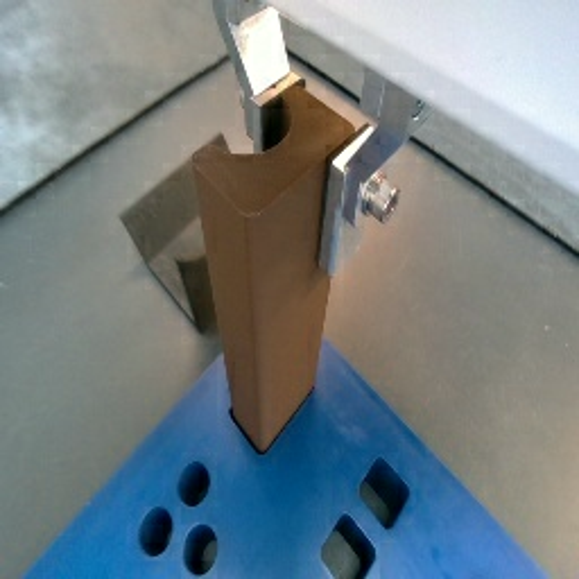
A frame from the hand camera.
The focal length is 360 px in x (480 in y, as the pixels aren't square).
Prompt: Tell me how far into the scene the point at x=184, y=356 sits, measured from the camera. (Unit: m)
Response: 0.294 m.

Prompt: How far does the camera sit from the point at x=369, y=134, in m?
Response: 0.116 m.

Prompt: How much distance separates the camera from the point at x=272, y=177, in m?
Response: 0.116 m.

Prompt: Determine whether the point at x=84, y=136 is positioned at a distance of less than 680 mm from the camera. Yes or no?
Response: Yes.

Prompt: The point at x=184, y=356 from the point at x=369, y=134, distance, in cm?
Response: 22.4 cm.

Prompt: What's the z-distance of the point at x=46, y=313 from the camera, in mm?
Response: 313 mm.

